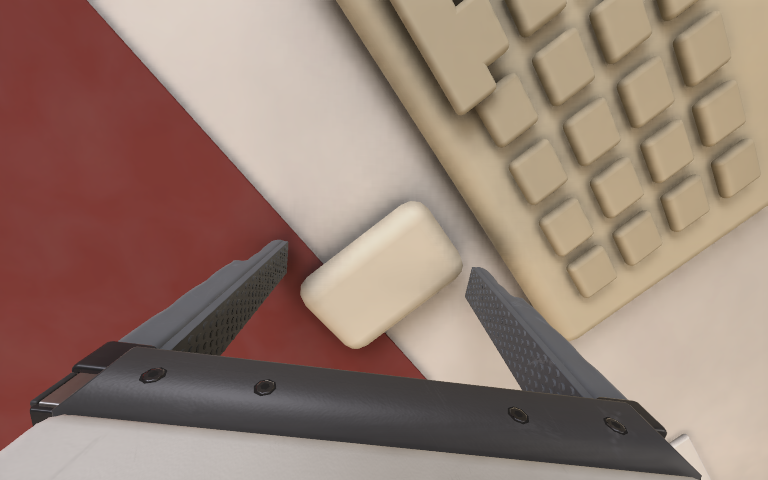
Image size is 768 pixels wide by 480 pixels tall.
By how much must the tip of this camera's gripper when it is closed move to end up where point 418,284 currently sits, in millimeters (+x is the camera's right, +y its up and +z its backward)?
(27, -10, 3)

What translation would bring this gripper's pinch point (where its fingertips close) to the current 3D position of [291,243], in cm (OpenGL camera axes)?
(-6.3, 1.9, -0.2)

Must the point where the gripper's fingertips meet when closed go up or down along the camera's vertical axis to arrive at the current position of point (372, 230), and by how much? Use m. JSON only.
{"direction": "up", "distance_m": 0.028}

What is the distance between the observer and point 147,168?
0.605 feet

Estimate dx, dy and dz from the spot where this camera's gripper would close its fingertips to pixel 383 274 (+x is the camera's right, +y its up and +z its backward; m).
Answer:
(0.003, -0.002, 0.010)

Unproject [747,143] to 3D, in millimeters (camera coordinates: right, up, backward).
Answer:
(252, 67, -203)

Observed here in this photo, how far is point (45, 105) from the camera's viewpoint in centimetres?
16.9

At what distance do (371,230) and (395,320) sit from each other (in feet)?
0.222

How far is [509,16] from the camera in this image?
0.548 ft

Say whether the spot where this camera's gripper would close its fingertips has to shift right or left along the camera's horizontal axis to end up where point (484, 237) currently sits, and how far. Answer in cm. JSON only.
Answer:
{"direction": "right", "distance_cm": 8.3}

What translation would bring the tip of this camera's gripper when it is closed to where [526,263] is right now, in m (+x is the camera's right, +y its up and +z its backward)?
(0.107, 0.004, -0.007)

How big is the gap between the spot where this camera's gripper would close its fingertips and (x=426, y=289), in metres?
0.036

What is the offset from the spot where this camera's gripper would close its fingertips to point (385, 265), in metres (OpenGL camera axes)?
(0.004, 0.004, 0.011)

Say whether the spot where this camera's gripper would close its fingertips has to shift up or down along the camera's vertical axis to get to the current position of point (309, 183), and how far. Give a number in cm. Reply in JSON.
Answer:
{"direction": "up", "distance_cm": 6.0}

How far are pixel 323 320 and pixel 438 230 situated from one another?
10.1cm

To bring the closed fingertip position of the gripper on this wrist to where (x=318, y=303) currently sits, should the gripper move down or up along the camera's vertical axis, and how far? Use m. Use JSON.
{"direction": "down", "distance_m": 0.022}

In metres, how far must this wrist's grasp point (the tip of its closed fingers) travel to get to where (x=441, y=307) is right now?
0.073

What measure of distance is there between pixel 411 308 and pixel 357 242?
62 millimetres

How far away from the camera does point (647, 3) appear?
17.5 cm

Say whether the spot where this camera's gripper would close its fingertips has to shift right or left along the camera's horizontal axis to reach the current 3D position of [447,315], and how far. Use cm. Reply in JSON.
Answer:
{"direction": "right", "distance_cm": 5.7}
